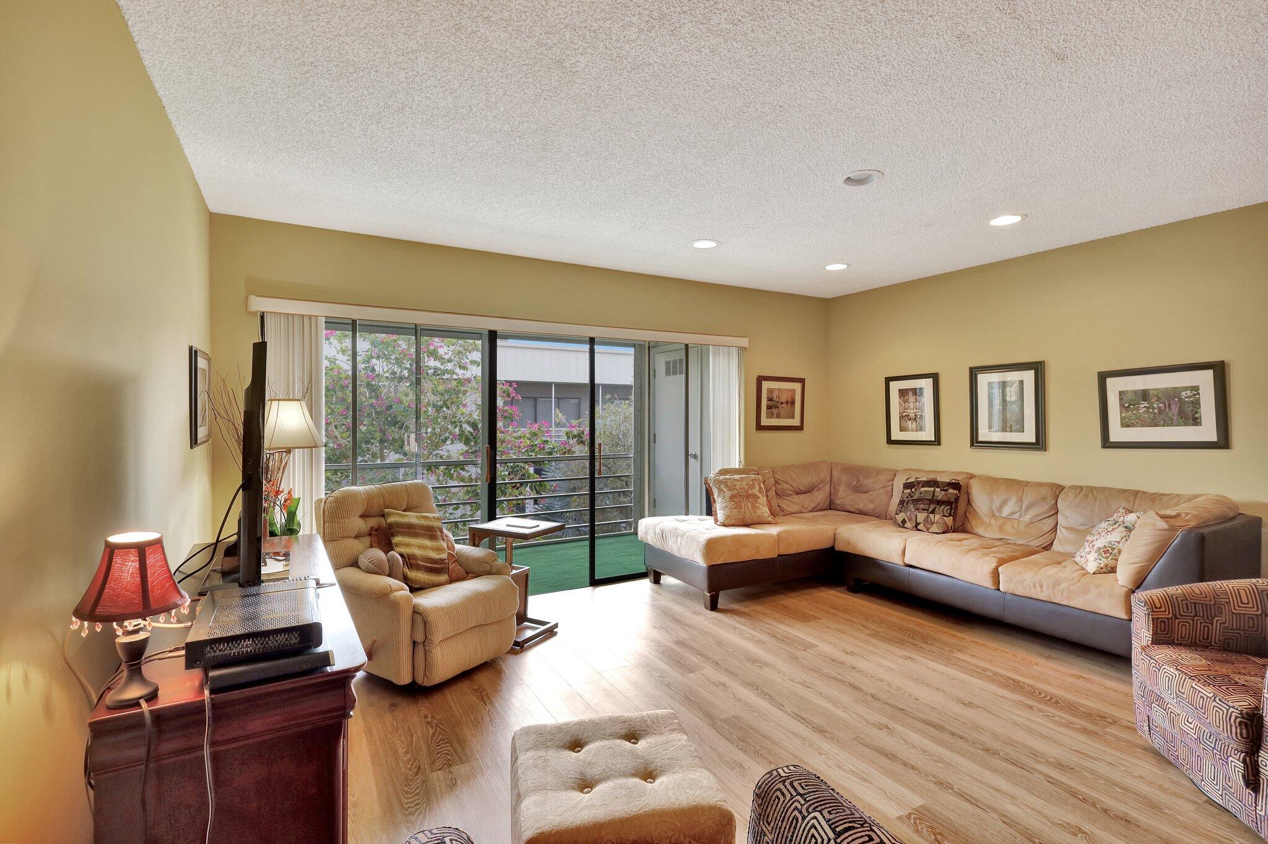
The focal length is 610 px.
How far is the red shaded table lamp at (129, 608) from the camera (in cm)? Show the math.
Edge pixels: (165, 553), (107, 706)
Actual size ≈ 32.4 cm
Apparent size = sqrt((165 - 107)^2 + (706 - 553)^2) = 164 px
Depth = focal length * actual size / apparent size = 610 * 32.4 / 164 = 120.5 cm
